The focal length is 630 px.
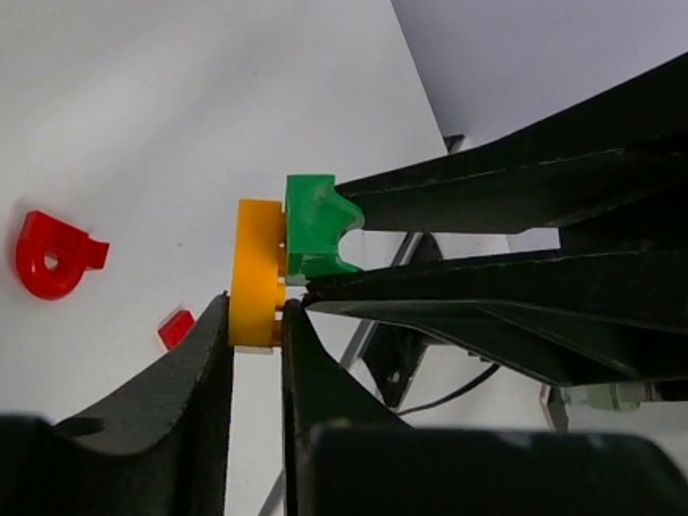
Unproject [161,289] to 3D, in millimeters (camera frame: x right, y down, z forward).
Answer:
(-118, 20, 394)

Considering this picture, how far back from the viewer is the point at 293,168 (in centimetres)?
52.4

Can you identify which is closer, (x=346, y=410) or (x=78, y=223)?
(x=346, y=410)

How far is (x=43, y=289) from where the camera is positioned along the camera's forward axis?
31.3 centimetres

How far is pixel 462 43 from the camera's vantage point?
0.752 meters

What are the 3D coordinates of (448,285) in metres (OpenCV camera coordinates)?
(0.021, 0.006, 0.133)

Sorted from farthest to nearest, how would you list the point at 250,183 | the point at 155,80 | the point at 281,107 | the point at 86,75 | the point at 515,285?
the point at 281,107
the point at 250,183
the point at 155,80
the point at 86,75
the point at 515,285

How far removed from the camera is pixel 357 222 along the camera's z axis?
135mm

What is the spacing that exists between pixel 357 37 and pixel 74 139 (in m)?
0.368

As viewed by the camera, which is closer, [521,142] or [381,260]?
[521,142]

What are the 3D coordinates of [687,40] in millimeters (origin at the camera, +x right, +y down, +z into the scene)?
(355, -226, 670)

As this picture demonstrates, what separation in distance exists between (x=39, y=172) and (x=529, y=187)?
0.931 ft

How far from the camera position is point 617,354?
0.149 meters

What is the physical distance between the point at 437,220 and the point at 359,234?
467 mm

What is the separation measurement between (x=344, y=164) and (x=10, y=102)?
1.091 feet

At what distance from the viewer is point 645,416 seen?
1151 mm

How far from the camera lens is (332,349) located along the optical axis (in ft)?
1.823

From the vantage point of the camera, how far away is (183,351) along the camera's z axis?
10.4cm

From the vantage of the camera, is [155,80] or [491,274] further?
[155,80]

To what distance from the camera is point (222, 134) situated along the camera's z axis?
45.2 cm

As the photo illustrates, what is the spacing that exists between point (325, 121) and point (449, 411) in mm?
386

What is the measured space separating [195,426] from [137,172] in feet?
1.099

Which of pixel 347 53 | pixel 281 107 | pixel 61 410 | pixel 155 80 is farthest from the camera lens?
pixel 347 53
